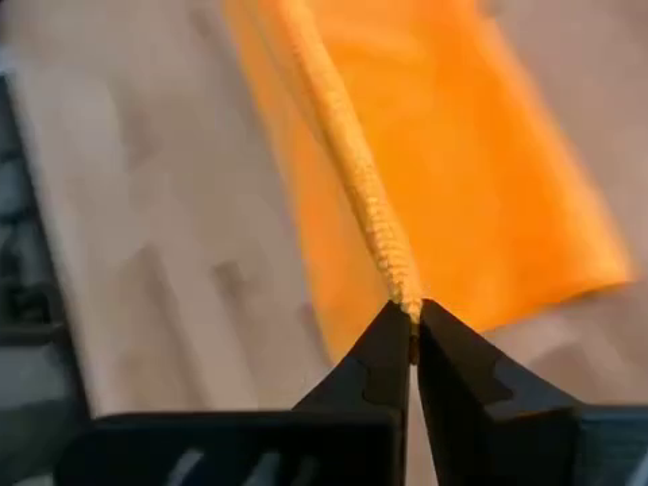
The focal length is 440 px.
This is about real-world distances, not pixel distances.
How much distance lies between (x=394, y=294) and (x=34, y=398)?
0.385 m

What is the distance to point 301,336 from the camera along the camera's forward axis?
286 mm

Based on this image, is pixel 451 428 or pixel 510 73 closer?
pixel 451 428

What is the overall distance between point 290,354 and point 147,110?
0.862 ft

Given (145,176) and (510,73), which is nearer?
(510,73)

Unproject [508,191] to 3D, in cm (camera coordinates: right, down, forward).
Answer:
(10.5, -3.0, 24.0)

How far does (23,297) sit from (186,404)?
0.538ft

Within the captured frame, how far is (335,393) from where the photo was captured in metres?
0.062

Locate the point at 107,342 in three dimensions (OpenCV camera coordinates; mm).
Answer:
(-168, 78, 362)

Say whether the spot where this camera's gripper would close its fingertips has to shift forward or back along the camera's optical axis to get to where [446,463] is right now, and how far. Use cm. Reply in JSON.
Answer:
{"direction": "back", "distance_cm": 3.1}

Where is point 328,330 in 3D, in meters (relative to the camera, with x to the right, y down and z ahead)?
(0.004, 0.055, 0.277)

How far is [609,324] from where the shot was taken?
0.208m

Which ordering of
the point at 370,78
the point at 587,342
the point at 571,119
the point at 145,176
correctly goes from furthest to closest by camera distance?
the point at 145,176 → the point at 370,78 → the point at 571,119 → the point at 587,342

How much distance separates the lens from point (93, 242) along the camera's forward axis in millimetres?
397

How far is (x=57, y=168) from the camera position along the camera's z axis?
446 millimetres

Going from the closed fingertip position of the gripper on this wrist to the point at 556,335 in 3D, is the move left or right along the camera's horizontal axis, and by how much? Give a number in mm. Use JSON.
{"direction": "right", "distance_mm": 100}

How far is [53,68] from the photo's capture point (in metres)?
0.493

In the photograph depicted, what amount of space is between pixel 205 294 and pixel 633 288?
27.3 centimetres

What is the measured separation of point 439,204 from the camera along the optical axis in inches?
10.00

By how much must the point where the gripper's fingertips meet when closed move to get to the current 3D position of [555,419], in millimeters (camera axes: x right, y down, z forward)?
(-2, -3, -69)

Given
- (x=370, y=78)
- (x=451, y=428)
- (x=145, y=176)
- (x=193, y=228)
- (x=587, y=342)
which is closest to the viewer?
(x=451, y=428)

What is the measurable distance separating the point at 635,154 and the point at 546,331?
0.358 ft

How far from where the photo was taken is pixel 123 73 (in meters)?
0.438

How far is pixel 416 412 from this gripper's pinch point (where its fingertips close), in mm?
159

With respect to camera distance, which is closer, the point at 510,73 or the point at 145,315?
the point at 510,73

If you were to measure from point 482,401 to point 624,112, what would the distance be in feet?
0.804

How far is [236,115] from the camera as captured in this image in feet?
1.180
